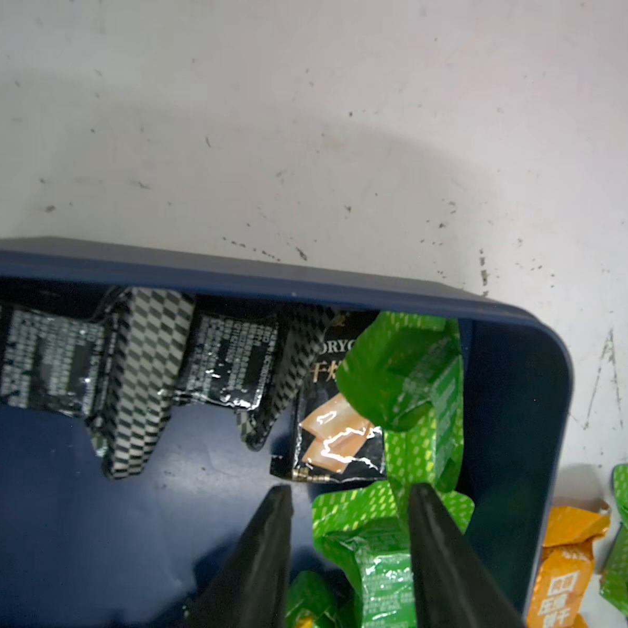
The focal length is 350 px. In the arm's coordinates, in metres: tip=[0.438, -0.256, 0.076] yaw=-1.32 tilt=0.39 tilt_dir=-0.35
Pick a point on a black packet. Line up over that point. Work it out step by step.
Black packet: pixel (366, 469)
Where the gripper would land: (327, 432)
Offset right in the picture ~ 0.016 m
Offset up in the picture ~ -0.018 m
Picture right, in the arm's axes = (cos(yaw), sin(yaw)) = (cos(-1.32), sin(-1.32)) = (0.248, -0.969)
Picture up, in the arm's axes = (-sin(yaw), cos(yaw)) = (0.969, 0.248)
Move = offset right * picture right + offset up * picture up = 0.016 * (0.248, -0.969) + (-0.018) * (0.969, 0.248) = (-0.013, -0.020) m
New position = tip + move = (0.438, -0.256) + (-0.013, -0.020) = (0.425, -0.276) m
Distance to move = sqrt((-0.013)**2 + (-0.020)**2) = 0.024 m
Already lined up (within 0.02 m)? 0.024 >= 0.02, so no
